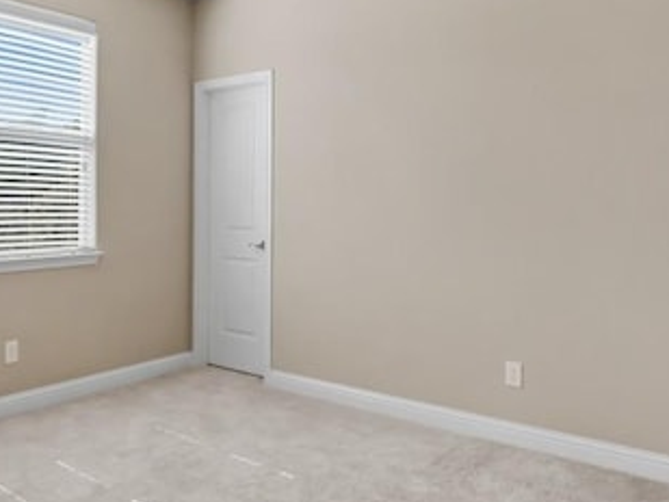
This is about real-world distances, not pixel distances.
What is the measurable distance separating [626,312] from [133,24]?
3415mm

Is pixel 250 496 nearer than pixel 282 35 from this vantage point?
Yes

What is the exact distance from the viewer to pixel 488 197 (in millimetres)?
3646

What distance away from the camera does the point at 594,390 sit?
3400mm

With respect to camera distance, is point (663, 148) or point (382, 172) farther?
point (382, 172)

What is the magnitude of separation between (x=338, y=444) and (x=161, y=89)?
8.76ft

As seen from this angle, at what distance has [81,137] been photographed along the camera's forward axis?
411 cm

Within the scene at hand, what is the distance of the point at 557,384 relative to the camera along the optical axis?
3499 millimetres

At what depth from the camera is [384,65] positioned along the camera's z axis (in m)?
3.95

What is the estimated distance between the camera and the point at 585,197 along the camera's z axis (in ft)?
11.0

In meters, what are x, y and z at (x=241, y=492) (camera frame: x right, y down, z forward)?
(-0.41, 1.02, 2.94)

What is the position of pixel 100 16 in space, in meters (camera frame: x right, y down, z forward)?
(-1.51, -1.51, 4.13)

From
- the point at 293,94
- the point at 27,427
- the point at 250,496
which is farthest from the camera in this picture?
the point at 293,94

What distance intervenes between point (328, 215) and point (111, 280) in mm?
1489

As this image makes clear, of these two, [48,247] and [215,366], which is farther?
[215,366]

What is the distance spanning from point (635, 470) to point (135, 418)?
2529 millimetres

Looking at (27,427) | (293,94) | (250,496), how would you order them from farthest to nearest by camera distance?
(293,94) > (27,427) > (250,496)

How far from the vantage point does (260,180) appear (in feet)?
15.2

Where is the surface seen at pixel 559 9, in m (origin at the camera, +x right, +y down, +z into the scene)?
(1.09, -1.19, 3.36)

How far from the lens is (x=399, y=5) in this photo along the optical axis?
3861 millimetres

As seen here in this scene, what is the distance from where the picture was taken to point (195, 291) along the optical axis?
4.93 metres

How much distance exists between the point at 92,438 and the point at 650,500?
8.51ft

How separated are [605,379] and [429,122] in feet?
5.17
